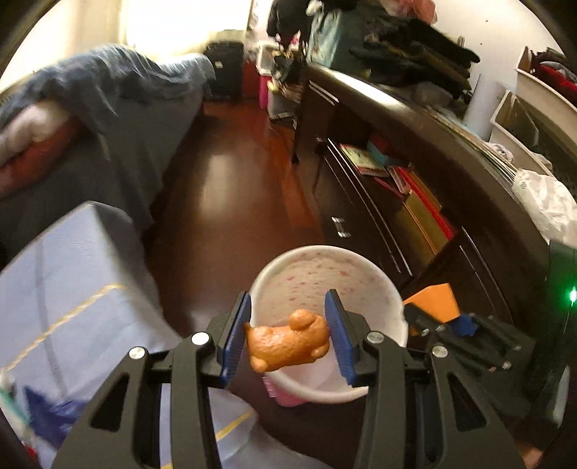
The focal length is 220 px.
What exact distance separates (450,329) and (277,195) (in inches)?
40.87

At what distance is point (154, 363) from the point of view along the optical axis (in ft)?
0.20

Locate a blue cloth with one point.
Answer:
(65,288)

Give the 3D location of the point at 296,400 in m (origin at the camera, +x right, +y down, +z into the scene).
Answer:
(0.017, 0.369, 0.412)

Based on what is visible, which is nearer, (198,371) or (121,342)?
(198,371)

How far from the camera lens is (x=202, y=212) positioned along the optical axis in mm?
939

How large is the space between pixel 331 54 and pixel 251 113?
1.48 m

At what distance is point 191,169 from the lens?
1.13m

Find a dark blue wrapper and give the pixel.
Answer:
(47,414)

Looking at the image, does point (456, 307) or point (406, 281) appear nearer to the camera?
point (456, 307)

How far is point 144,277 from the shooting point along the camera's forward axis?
1.456 ft

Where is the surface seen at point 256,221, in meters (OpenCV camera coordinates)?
(-0.144, -0.077, 0.961)

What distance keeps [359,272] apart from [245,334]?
278mm

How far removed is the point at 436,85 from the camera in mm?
372

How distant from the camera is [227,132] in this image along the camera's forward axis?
4.971 ft

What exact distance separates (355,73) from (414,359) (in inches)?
33.78

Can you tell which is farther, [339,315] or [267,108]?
[267,108]

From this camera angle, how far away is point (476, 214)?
0.806 feet

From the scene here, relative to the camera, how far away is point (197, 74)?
40.25 inches
